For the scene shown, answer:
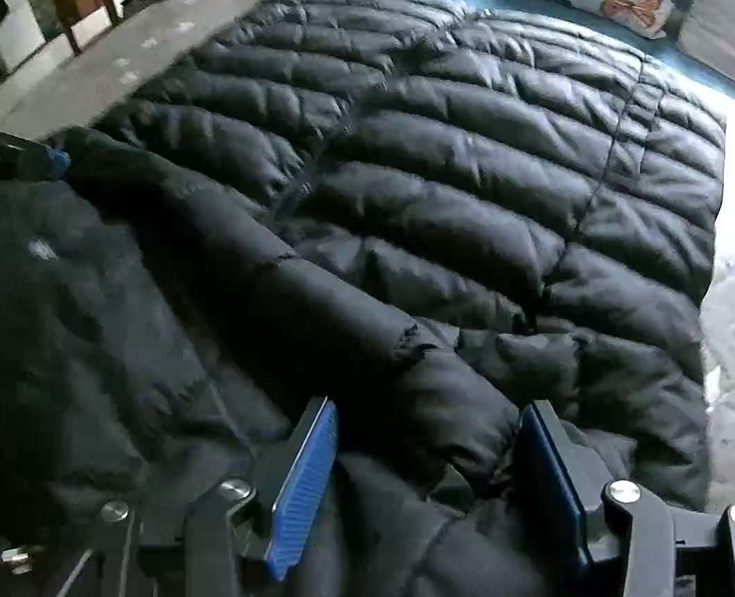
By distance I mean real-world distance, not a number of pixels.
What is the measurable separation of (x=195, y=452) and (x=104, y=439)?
0.041 meters

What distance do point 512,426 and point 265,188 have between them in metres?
0.167

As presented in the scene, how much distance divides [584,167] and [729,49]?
1470mm

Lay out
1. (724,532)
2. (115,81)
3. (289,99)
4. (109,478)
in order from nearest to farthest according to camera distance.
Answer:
(724,532), (109,478), (289,99), (115,81)

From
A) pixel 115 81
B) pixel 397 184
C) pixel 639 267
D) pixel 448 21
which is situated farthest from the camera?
pixel 115 81

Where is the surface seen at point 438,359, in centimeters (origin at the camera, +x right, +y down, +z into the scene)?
(2.1, 1.8, 12.4)

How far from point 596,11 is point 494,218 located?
1439 millimetres

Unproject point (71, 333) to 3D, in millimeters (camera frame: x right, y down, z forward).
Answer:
(-134, 16, 159)

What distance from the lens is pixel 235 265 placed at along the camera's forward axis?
0.517 feet

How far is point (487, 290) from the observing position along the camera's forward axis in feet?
0.543

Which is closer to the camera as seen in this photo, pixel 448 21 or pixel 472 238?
pixel 472 238

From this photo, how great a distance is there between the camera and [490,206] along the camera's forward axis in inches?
7.25

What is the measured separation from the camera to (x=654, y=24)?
0.975 metres

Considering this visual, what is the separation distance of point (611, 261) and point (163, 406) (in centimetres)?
19.2

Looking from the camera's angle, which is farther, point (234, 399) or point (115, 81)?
point (115, 81)

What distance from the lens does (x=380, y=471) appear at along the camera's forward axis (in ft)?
0.386

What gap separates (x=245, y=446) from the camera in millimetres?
137

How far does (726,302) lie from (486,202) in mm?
151

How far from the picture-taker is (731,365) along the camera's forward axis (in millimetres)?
159

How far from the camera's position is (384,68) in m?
0.259

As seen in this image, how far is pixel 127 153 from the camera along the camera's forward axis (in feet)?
0.643

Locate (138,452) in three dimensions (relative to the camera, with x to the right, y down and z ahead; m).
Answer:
(-0.087, 0.056, 0.136)

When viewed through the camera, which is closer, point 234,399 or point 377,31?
point 234,399
